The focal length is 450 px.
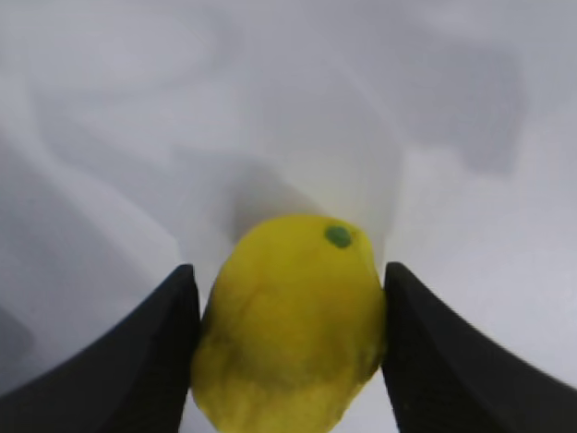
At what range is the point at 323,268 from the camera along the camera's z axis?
0.340 ft

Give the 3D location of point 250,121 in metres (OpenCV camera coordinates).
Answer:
(-0.010, -0.026, 0.124)

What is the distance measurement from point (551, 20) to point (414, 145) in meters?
0.039

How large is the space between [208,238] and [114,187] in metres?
0.034

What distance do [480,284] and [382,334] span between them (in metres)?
0.038

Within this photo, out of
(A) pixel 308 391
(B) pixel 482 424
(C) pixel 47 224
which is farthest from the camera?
(C) pixel 47 224

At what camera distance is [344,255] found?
107 millimetres

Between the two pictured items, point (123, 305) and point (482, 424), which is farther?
point (123, 305)

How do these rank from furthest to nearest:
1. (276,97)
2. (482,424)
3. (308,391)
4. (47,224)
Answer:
(47,224) > (276,97) > (308,391) > (482,424)

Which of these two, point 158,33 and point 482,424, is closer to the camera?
point 482,424

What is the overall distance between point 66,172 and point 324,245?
9.1 cm

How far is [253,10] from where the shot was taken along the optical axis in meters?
0.112

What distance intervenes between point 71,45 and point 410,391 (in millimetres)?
125

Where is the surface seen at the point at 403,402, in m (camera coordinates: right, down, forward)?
(0.025, 0.040, 0.101)

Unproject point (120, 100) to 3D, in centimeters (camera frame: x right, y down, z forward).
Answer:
(-4.8, -3.4, 13.1)

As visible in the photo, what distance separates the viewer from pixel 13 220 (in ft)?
0.525

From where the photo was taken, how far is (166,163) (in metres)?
0.136

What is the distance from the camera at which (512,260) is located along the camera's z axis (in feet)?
0.400

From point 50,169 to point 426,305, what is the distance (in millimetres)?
122

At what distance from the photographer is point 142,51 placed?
123 mm

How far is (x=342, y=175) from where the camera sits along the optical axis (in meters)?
0.123

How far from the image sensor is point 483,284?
127 millimetres
